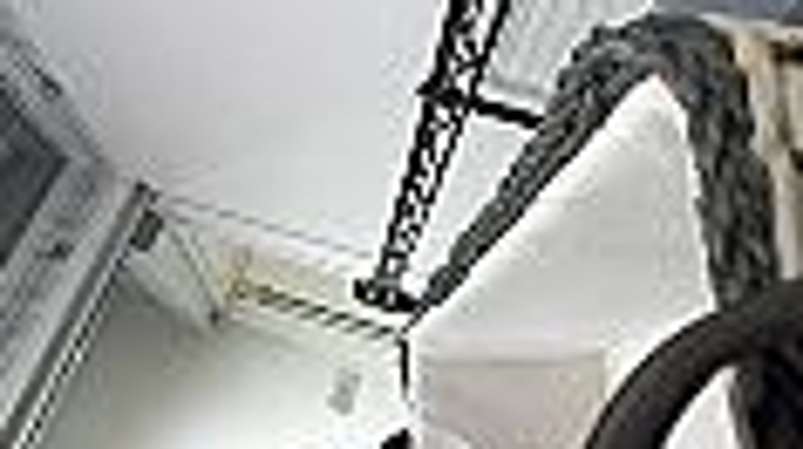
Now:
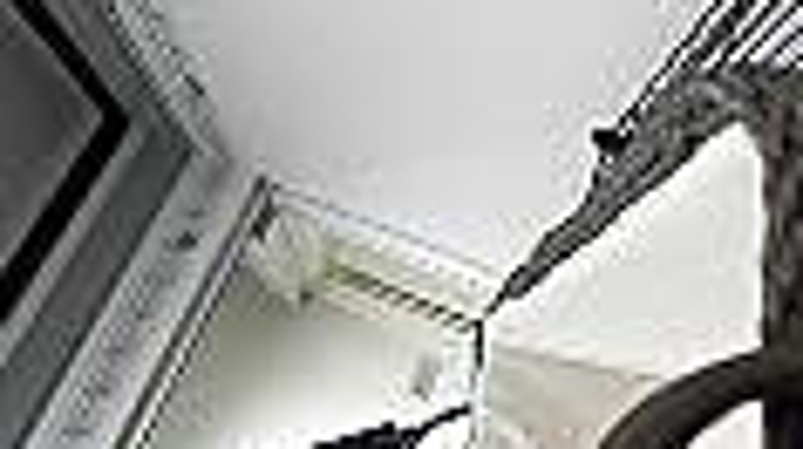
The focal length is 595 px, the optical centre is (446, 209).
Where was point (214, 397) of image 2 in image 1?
[121, 433]
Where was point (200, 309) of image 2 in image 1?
[77, 322]
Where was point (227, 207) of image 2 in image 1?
[105, 213]
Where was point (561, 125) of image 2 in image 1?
[401, 86]
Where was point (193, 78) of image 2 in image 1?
[44, 72]
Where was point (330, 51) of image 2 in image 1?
[172, 28]
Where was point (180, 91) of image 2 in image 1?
[36, 90]
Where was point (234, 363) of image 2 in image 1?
[142, 395]
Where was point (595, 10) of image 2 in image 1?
out of view
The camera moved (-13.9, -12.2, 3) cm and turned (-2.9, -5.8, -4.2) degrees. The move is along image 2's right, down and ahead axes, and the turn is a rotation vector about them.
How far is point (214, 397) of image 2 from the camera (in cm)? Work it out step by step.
In image 1: (121, 433)
Lens distortion: small
With the camera's turn undone = (121, 433) rotated by (2.9, 5.8, 4.2) degrees = (187, 369)
Disparity in y = 369 − 397 = -28 px
Pixels from centre = 369 − 209 = 160 px
Depth = (focal length × move down − pixels from centre × move ahead) ÷ disparity = (595 × (-12.2) − 160 × 3) ÷ (-28) = (-7259 − 480) ÷ (-28) = -7739 ÷ (-28) = 276.4 cm
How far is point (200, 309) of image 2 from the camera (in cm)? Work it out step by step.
In image 1: (77, 322)
Lens distortion: small
With the camera's turn undone = (77, 322) rotated by (2.9, 5.8, 4.2) degrees = (152, 262)
Disparity in x = 152 − 200 = -48 px
Pixels from centre = 152 − 446 = -294 px
Depth = (focal length × move right − pixels from centre × move ahead) ÷ disparity = (595 × (-13.9) − (-294) × 3) ÷ (-48) = (-8270.5 − (-882)) ÷ (-48) = -7388.5 ÷ (-48) = 153.9 cm
